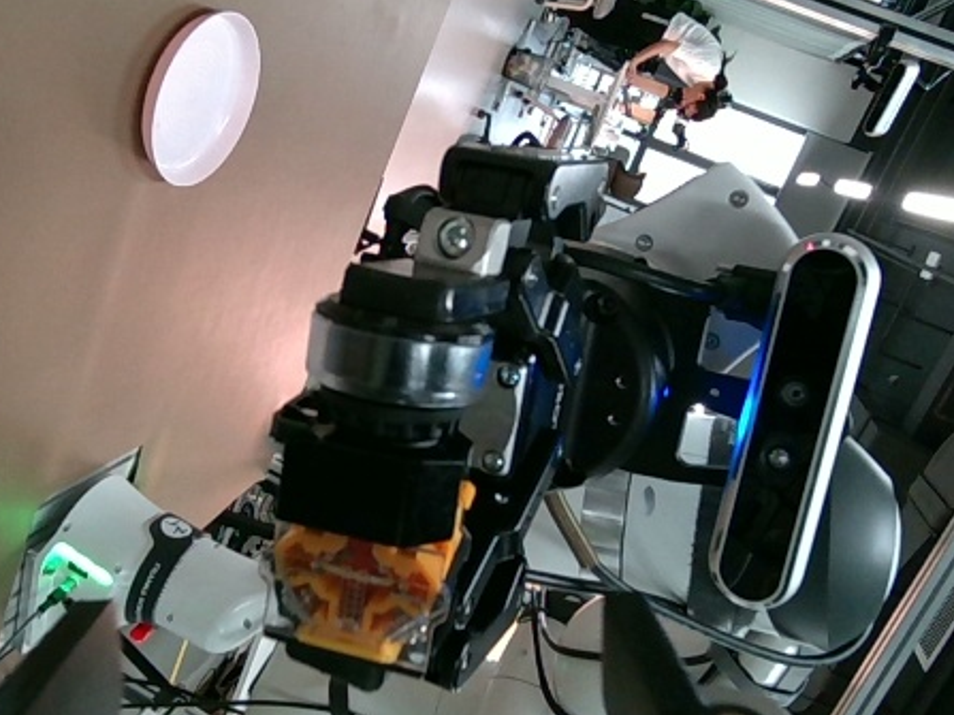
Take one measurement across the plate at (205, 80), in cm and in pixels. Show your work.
Real size ≈ 17.9 cm
Opposite edges: (166, 180), (233, 13)
Size in the image = sqrt((233 - 166)^2 + (180 - 13)^2) = 180 px
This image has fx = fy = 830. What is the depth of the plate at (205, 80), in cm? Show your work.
Depth = focal length * real size / size in the image = 830 * 17.9 / 180 = 82.5 cm
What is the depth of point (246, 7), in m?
0.870
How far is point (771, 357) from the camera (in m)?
0.235
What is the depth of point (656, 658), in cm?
12.4
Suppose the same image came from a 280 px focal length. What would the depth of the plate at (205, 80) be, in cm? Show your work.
Depth = focal length * real size / size in the image = 280 * 17.9 / 180 = 27.8 cm
